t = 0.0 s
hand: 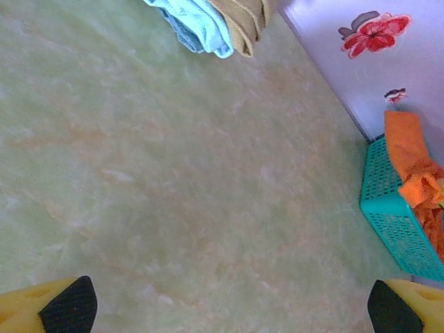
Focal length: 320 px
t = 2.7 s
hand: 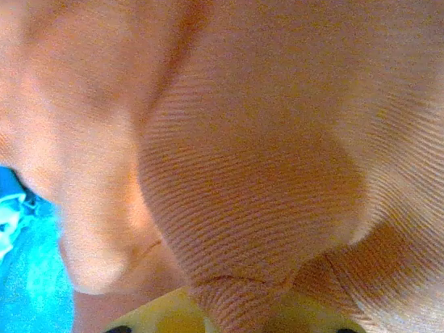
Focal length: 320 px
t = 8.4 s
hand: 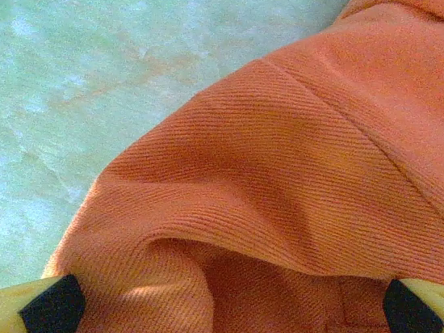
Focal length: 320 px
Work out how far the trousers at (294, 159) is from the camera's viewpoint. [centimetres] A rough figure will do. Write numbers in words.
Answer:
ten centimetres
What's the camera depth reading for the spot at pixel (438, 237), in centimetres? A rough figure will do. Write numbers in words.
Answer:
nine centimetres
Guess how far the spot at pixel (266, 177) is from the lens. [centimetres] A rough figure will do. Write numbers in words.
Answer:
ten centimetres
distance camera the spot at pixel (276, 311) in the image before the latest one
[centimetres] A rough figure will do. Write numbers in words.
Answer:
seven centimetres
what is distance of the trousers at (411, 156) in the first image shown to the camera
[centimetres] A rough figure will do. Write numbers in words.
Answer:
fifty-nine centimetres
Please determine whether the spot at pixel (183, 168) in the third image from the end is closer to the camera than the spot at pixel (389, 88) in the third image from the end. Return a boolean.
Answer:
true
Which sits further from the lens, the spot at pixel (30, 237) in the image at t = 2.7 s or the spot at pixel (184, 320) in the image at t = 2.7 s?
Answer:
the spot at pixel (30, 237) in the image at t = 2.7 s
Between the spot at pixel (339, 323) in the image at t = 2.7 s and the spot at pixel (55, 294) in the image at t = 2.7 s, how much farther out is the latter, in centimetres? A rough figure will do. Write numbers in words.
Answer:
thirty-one centimetres
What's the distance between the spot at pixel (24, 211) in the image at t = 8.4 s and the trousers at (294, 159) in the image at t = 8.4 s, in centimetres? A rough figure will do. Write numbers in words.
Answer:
twelve centimetres
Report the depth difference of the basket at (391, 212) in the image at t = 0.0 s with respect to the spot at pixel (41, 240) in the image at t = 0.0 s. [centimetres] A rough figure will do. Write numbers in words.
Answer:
thirty-six centimetres
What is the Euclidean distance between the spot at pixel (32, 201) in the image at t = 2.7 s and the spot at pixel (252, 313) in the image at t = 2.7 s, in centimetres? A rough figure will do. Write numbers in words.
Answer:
forty-four centimetres
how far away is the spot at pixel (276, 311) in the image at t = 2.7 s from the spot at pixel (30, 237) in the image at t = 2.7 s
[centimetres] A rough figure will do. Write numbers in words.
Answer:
forty-eight centimetres
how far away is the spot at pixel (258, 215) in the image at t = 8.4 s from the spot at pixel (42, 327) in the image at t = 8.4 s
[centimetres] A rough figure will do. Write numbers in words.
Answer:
six centimetres
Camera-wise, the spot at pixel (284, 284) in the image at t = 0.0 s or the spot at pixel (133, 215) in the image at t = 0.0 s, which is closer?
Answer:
the spot at pixel (133, 215) in the image at t = 0.0 s
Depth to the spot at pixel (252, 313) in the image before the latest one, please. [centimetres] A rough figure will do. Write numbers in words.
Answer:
six centimetres
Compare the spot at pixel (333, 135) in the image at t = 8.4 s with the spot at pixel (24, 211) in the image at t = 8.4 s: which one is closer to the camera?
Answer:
the spot at pixel (333, 135) in the image at t = 8.4 s
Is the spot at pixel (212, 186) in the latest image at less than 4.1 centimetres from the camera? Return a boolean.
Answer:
false
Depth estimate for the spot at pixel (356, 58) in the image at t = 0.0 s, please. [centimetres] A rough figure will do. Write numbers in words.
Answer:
sixty-three centimetres
